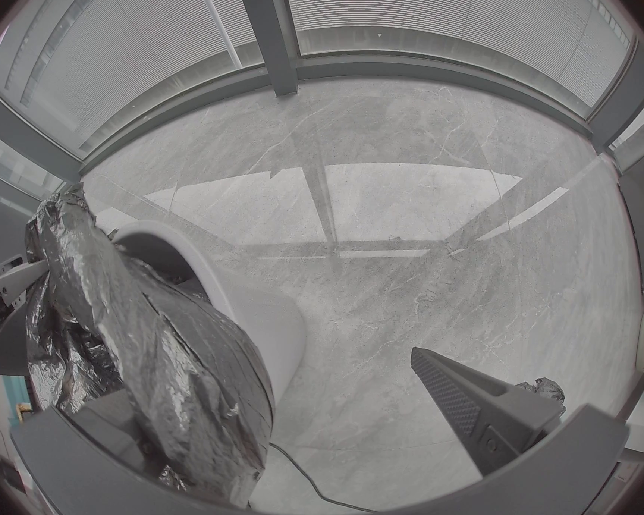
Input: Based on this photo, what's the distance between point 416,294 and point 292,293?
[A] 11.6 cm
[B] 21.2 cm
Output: [B]
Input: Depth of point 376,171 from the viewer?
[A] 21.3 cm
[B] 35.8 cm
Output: [B]
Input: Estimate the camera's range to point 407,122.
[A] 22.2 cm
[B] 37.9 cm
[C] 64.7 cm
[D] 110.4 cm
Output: [B]
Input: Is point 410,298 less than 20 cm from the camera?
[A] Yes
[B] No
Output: [B]
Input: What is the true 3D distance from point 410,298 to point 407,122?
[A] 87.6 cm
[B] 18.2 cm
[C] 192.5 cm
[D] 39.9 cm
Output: [D]
